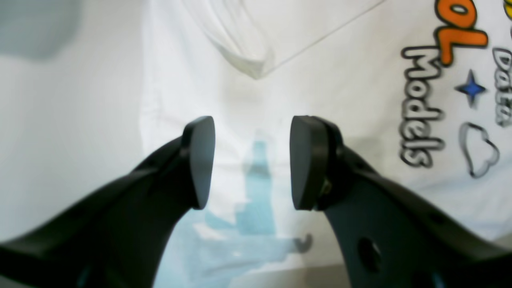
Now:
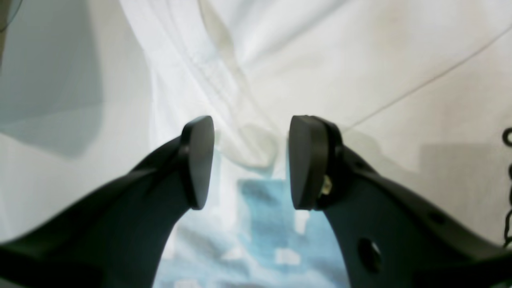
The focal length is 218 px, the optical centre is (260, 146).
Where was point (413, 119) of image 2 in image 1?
[358, 36]
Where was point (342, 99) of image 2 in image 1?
[316, 17]
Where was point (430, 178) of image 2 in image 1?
[366, 76]
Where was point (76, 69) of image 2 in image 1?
out of view
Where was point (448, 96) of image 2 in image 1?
[379, 22]
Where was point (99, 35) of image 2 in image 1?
out of view
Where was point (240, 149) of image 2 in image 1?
[238, 50]
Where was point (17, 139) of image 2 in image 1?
out of view
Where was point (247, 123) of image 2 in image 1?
[245, 28]
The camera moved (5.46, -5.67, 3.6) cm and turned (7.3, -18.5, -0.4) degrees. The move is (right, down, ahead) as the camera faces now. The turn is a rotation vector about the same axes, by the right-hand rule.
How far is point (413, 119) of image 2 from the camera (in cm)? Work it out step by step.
Match in image 1: (358, 36)
Lens distortion: small
Corrected for the turn = (358, 36) rotated by (-7.3, 18.5, 0.4) degrees = (452, 50)
Disparity in y = 50 - 119 = -69 px
Pixels from centre = 50 - 146 = -96 px
Depth = (focal length × move down - pixels from centre × move ahead) / disparity = (218 × (-5.67) - (-96) × 3.6) / (-69) = (-1236.06 - (-345.6)) / (-69) = -890.46 / (-69) = 12.9 cm
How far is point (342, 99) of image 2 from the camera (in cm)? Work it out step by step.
Match in image 1: (316, 17)
Lens distortion: small
Corrected for the turn = (316, 17) rotated by (-7.3, 18.5, 0.4) degrees = (395, 37)
Disparity in y = 37 - 99 = -62 px
Pixels from centre = 37 - 146 = -109 px
Depth = (focal length × move down - pixels from centre × move ahead) / disparity = (218 × (-5.67) - (-109) × 3.6) / (-62) = (-1236.06 - (-392.4)) / (-62) = -843.66 / (-62) = 13.6 cm
